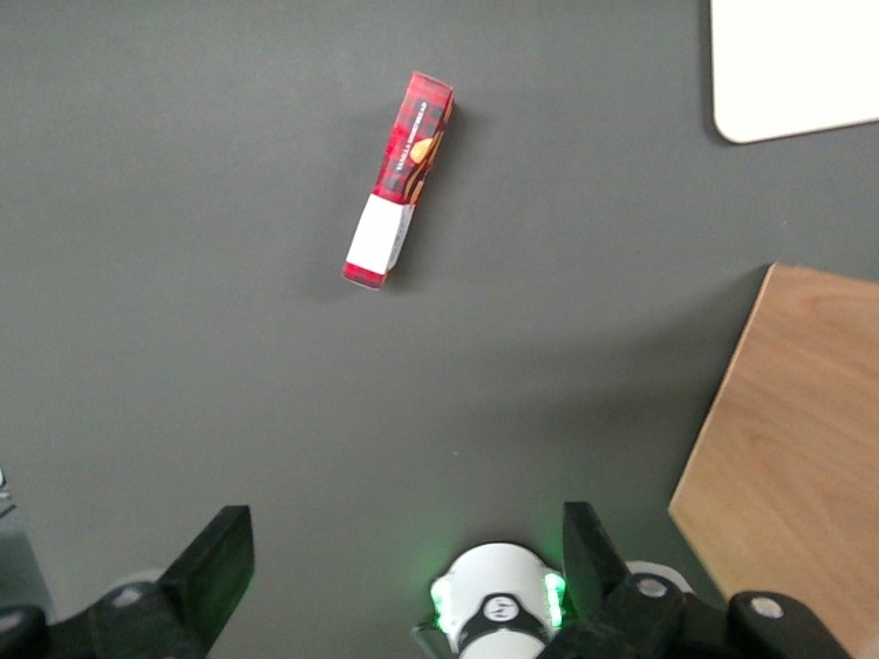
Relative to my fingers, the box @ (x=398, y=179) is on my left.
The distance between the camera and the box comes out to 51.8 centimeters.
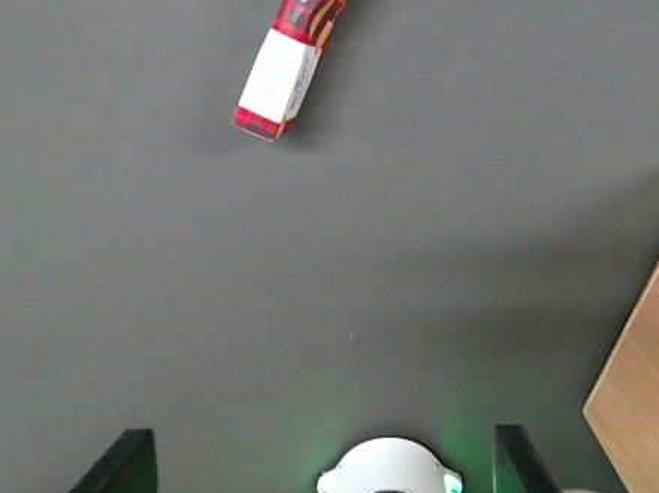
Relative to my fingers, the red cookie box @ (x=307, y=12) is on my left.
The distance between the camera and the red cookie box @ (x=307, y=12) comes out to 48.9 centimeters.
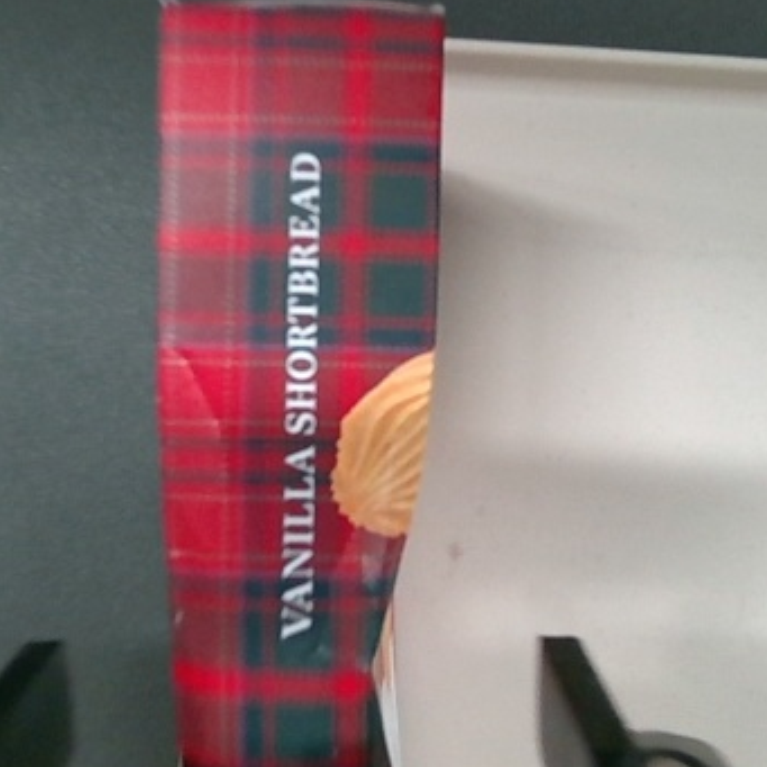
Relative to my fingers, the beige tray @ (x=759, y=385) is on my right.
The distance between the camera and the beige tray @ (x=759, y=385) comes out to 23.4 centimeters.
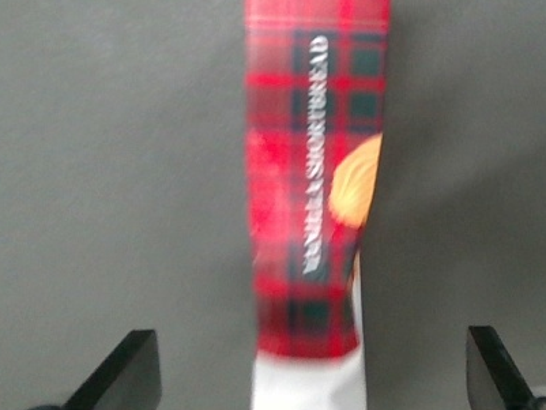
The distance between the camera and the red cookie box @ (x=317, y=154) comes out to 15.7 centimeters.
